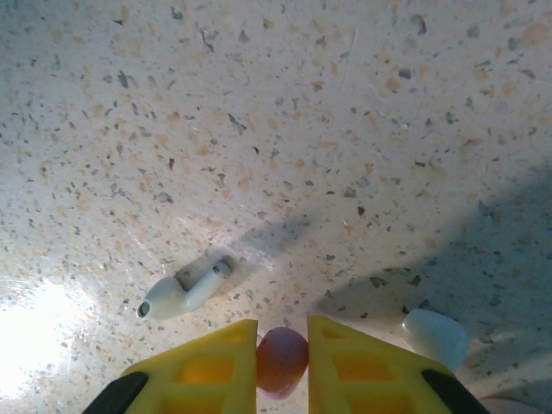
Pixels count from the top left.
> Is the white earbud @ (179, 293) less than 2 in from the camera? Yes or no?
no
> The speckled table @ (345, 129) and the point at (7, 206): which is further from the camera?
the point at (7, 206)
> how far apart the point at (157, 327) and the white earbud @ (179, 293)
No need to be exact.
1 in
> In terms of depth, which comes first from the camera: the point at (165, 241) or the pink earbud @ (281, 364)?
the pink earbud @ (281, 364)
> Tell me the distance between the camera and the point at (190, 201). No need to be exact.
4 in
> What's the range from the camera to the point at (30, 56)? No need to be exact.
4 in
